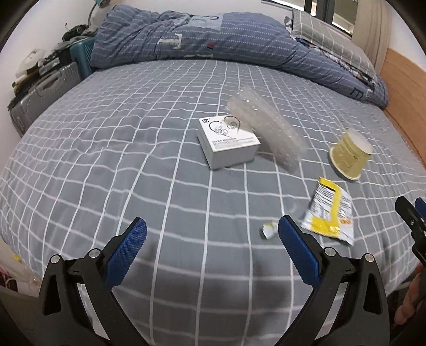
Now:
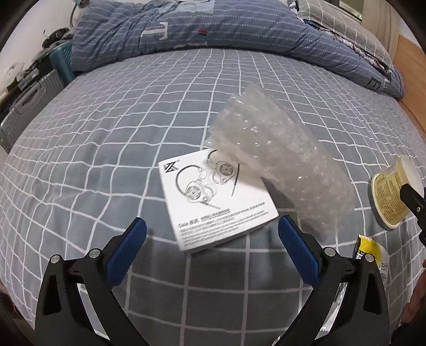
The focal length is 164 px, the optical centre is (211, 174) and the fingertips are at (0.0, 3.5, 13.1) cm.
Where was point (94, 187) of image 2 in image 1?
[140, 141]
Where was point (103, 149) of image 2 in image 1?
[146, 120]
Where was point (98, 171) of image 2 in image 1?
[143, 132]
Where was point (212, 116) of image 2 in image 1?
[221, 107]
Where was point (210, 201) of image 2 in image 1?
[227, 134]
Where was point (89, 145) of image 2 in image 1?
[133, 116]
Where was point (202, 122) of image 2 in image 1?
[215, 110]
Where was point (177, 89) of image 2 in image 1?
[194, 89]
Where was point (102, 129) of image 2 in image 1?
[141, 109]
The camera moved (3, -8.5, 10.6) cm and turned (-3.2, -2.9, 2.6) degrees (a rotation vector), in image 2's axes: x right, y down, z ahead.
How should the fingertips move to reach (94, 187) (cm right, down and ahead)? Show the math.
Same point in image 1: (140, 141)
Lens distortion: too large to triangulate
Depth by eye ≈ 15.6 cm
Right of the camera ≈ -13.6 cm
Down from the camera ≈ 1.5 cm
Offset = (right, down, depth) − fingertips = (-13.6, 1.5, 15.6) − (0.0, 3.5, 13.1) = (-13.6, -2.0, 2.5) cm
Is that point where the fingertips would close? no
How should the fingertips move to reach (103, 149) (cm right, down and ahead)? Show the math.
Same point in image 1: (146, 120)
Lens distortion: too large to triangulate
Depth by eye ≈ 18.9 cm
Right of the camera ≈ -14.8 cm
Down from the camera ≈ -3.4 cm
Offset = (right, down, depth) − fingertips = (-14.8, -3.4, 18.9) − (0.0, 3.5, 13.1) = (-14.8, -6.9, 5.8) cm
Is that point where the fingertips would close? no
